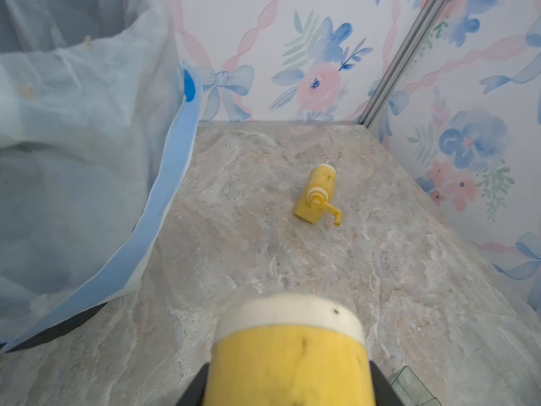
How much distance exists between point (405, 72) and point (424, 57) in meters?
0.059

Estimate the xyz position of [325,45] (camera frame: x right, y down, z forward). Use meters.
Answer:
(0.129, -0.337, 0.643)

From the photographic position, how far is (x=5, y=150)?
0.423 ft

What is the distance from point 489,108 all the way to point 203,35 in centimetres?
63.9

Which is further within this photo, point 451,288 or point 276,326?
point 451,288

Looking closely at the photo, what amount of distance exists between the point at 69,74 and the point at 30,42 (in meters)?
0.198

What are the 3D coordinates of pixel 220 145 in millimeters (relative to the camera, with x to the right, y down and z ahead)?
(-97, -106, 566)

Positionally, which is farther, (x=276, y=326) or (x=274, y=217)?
(x=274, y=217)

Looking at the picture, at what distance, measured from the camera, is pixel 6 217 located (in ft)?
0.487

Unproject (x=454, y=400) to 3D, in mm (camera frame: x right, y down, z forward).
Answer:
(265, 265, 372)

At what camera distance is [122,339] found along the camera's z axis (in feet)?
0.995

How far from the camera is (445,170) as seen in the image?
0.726 m

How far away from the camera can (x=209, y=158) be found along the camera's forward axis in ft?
1.745

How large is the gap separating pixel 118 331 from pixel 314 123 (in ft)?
2.045

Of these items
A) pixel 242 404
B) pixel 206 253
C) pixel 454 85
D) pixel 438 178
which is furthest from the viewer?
pixel 438 178

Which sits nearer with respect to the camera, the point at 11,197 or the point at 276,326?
the point at 276,326

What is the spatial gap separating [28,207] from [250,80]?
535 mm

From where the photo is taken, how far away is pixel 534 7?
21.18 inches

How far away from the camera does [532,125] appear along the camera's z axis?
56.2 cm

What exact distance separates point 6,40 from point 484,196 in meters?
0.857

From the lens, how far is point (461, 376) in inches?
15.75

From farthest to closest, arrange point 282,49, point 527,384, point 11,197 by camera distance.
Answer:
point 282,49 > point 527,384 > point 11,197

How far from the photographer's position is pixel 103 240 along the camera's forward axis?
17.3cm
